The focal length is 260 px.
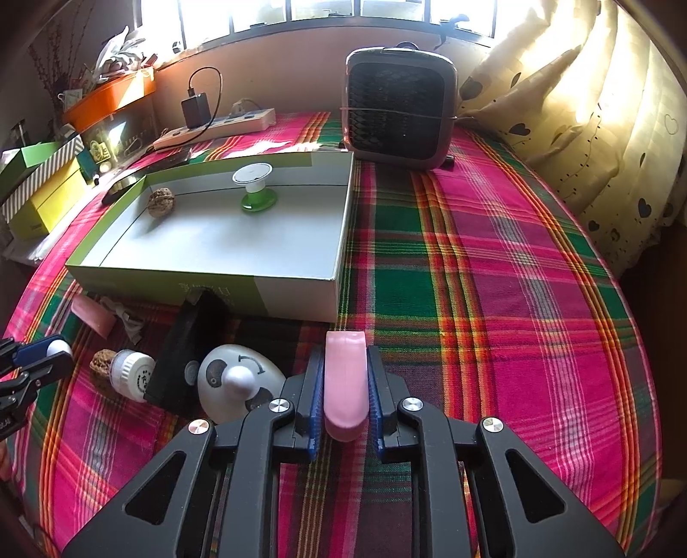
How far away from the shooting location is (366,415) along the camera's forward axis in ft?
0.30

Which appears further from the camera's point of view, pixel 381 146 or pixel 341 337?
pixel 381 146

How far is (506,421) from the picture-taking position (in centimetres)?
10.2

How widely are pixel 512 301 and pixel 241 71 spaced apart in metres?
0.64

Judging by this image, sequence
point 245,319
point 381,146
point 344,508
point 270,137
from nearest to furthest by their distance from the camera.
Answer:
point 344,508 → point 245,319 → point 381,146 → point 270,137

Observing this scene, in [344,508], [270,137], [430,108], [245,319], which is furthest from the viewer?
[270,137]

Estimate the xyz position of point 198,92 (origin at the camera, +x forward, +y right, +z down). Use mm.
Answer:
(433, -344, -470)

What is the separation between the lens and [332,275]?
0.12 meters

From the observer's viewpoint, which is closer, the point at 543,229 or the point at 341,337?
the point at 341,337

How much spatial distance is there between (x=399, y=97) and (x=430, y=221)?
12.7 cm

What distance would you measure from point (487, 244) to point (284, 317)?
0.16 meters

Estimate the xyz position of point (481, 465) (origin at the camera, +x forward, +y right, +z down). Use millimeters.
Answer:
(54, 39, 50)

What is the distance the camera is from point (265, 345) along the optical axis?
5.32 inches

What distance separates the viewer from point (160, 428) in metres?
0.10

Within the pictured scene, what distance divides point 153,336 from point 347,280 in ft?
0.43

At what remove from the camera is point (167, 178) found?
225mm

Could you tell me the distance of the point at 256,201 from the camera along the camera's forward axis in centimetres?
20.7

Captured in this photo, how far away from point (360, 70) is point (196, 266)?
0.23m

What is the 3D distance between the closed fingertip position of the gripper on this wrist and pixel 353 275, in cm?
5.7

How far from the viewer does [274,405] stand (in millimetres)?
78

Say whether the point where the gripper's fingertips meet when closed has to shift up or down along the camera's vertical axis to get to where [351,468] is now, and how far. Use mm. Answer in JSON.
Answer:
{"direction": "down", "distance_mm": 42}

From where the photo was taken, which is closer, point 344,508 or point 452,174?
point 344,508

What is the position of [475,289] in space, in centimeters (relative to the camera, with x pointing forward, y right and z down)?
(15.6, 8.6, 0.1)

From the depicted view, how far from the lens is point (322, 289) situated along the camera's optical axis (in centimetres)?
11.9

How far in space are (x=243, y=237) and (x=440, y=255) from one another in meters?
0.14

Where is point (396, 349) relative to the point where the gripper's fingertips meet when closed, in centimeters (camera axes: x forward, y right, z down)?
(0.3, 2.7, -0.5)

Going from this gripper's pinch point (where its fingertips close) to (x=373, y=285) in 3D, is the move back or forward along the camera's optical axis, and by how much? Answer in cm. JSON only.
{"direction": "forward", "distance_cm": 3.0}
